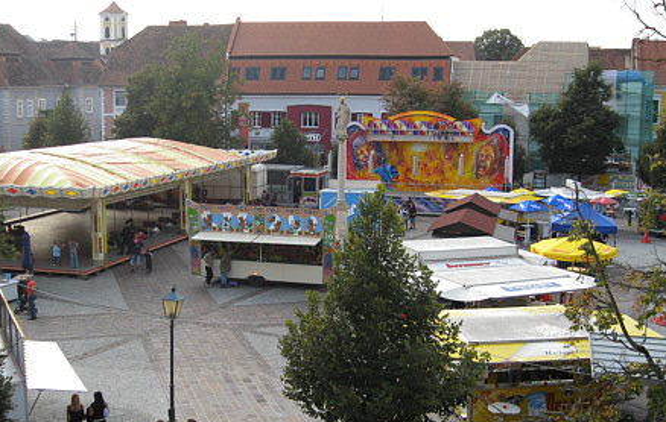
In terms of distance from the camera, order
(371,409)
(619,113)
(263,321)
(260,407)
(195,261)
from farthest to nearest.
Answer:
(619,113) → (195,261) → (263,321) → (260,407) → (371,409)

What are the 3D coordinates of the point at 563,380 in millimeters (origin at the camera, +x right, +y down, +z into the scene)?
(4235, 3118, 14970)

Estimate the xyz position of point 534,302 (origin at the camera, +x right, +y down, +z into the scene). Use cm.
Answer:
(526, 240, 2127)

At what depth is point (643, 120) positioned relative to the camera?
53818mm

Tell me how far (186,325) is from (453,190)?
76.4 feet

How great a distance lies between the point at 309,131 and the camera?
5972 cm

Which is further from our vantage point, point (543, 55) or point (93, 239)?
point (543, 55)

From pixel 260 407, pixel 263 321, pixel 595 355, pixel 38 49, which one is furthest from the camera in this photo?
pixel 38 49

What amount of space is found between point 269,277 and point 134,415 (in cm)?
1095

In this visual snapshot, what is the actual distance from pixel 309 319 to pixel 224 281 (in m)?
14.8

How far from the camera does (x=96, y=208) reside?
90.8 feet

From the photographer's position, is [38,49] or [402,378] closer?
[402,378]

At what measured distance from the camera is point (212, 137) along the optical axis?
47.3 m

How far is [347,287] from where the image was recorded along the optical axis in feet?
35.5

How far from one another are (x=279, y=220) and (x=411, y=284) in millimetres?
14210

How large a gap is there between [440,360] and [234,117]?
39608 millimetres

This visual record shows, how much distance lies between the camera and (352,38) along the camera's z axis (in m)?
62.7

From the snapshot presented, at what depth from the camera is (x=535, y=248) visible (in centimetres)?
2456

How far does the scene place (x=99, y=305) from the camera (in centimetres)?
2327

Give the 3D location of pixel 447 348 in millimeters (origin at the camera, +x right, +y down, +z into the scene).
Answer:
(1569, 1881, 11116)

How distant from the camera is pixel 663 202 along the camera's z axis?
306 inches

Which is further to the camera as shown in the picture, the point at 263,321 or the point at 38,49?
the point at 38,49

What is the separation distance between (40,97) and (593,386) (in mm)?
69093
